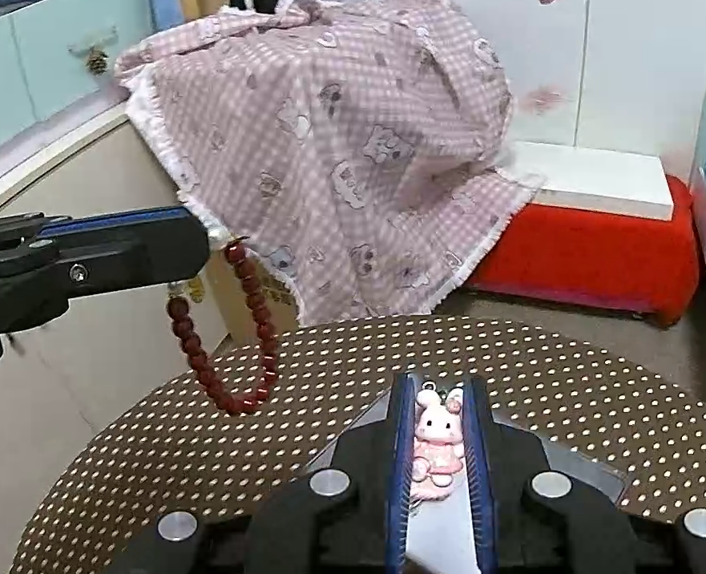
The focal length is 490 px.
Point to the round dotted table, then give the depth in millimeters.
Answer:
(132, 466), 337 millimeters

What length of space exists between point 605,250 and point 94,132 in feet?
3.994

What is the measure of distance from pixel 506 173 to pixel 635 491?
108.9 centimetres

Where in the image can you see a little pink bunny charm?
(434, 440)

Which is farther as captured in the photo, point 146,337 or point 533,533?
point 146,337

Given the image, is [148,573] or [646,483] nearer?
[148,573]

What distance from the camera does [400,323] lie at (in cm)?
41.8

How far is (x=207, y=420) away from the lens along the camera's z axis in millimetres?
367

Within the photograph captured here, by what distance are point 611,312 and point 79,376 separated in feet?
4.554

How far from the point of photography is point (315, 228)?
0.869m

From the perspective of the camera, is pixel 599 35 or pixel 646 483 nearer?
pixel 646 483

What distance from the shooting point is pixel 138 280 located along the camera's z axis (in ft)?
0.403

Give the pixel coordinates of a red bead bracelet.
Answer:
[228,338]

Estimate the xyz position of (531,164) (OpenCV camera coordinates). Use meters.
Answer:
(0.485, -0.337, 1.268)

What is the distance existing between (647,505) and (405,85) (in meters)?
0.891

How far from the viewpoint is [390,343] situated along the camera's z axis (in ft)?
1.323

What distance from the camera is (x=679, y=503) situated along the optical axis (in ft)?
0.793

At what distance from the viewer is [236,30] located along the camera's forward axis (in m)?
0.980

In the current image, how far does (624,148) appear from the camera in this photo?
4.169 feet

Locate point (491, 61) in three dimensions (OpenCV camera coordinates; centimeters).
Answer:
(31.6, -53.8, 105.7)
